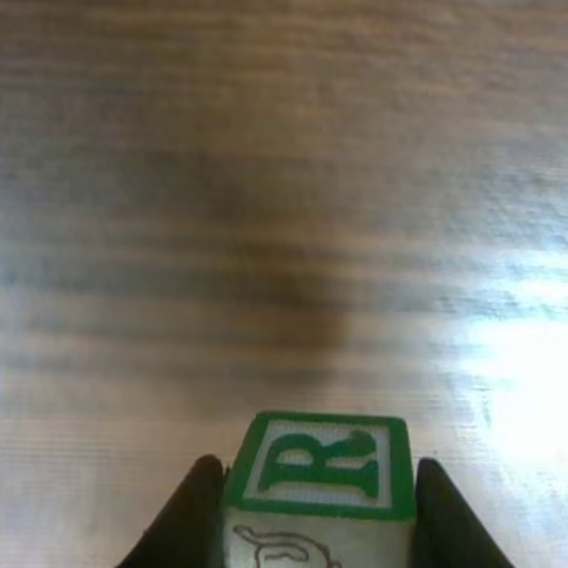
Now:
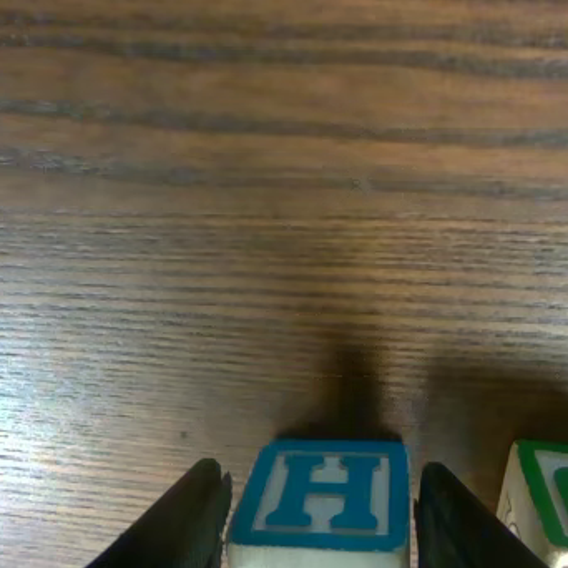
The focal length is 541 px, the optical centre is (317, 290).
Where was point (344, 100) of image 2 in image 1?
[209, 317]
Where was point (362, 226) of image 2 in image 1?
[229, 398]
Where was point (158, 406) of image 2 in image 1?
[70, 510]
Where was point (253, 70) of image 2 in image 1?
[129, 295]
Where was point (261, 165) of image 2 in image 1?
[142, 358]
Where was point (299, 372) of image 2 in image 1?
hidden
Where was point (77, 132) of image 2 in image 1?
out of view
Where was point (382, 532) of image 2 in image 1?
moved
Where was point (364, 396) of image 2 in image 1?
hidden
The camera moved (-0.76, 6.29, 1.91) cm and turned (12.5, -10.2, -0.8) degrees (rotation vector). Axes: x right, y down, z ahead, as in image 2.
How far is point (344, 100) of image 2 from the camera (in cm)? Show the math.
In image 1: (209, 317)
Lens distortion: small
With the camera's turn undone = (209, 317) rotated by (-12.5, 10.2, 0.8) degrees = (304, 436)
Parallax in y = 436 - 100 = 336 px
Pixels from centre = 436 - 290 = 146 px
Depth = (focal length · move down - pixels from centre · move ahead) / parallax = (541 · 6.29 - 146 · 1.91) / 336 = (3402.89 - 278.86) / 336 = 3124.03 / 336 = 9.3 cm
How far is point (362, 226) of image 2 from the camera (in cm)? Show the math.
In image 1: (229, 398)
Lens distortion: small
With the camera's turn undone = (229, 398) rotated by (-12.5, 10.2, 0.8) degrees = (321, 526)
Parallax in y = 526 - 226 = 300 px
Pixels from centre = 526 - 290 = 236 px
Depth = (focal length · move down - pixels from centre · move ahead) / parallax = (541 · 6.29 - 236 · 1.91) / 300 = (3402.89 - 450.76) / 300 = 2952.13 / 300 = 9.8 cm
